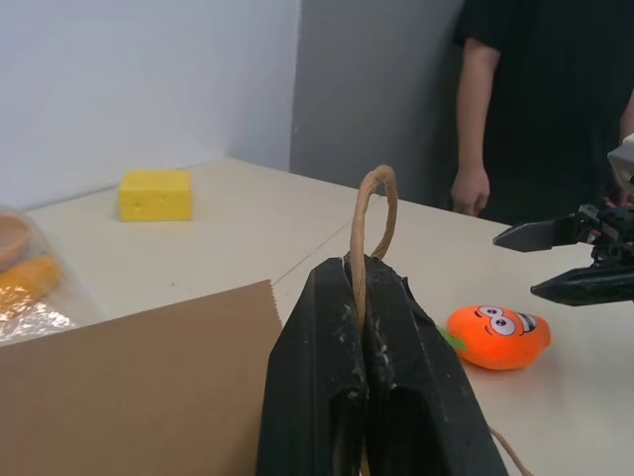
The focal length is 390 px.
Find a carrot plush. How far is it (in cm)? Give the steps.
Location: (502, 339)
Endpoints: (448, 326), (543, 350)
Size in pixels = √((543 − 448)² + (350 − 326)²) = 98 px
Physical size ≈ 8.0 cm
Distance from the camera = focal length × physical size / size in pixels = 390 × 8.0 / 98 = 31.8 cm
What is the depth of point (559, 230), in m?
0.333
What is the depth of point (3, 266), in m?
0.356
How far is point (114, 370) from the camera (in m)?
0.111
